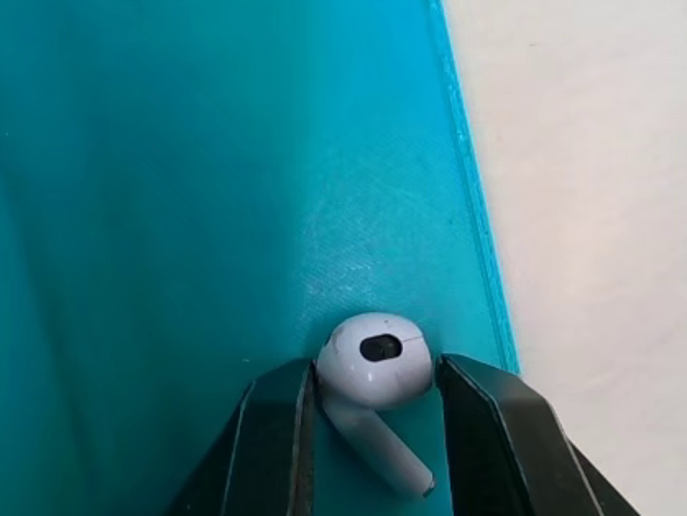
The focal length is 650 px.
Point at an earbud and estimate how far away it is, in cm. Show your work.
Pixel: (375, 382)
Endpoints: (374, 313), (374, 472)
Apparent span = 472 - 313 = 159 px
True span ≈ 2.4 cm
Depth = focal length × true span / apparent span = 650 × 2.4 / 159 = 9.8 cm
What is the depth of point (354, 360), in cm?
9.1
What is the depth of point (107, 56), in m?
0.10
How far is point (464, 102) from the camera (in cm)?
11.6
